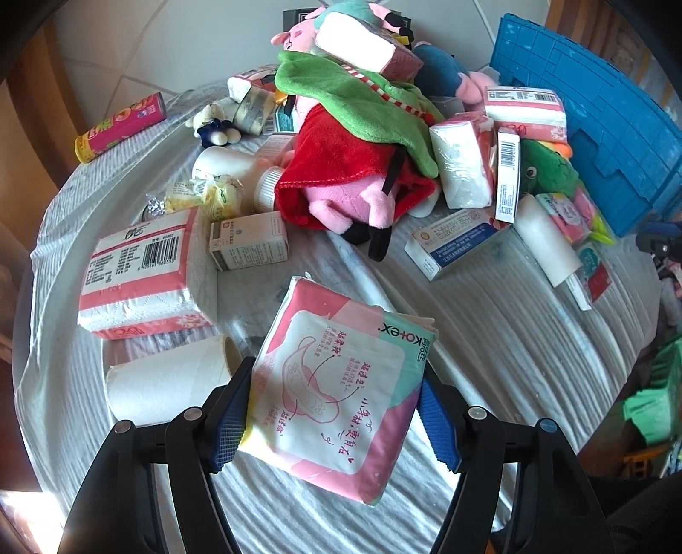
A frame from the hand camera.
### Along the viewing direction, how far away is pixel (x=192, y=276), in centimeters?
15 centimeters

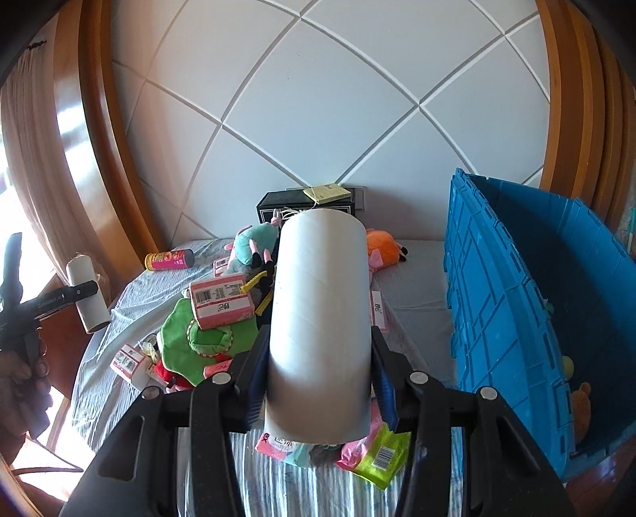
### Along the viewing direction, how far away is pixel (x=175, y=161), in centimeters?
75 centimeters

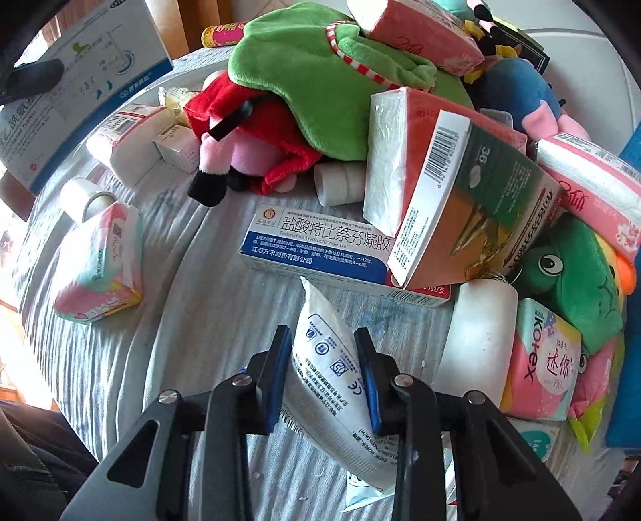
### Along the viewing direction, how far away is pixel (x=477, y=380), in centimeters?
10 centimeters

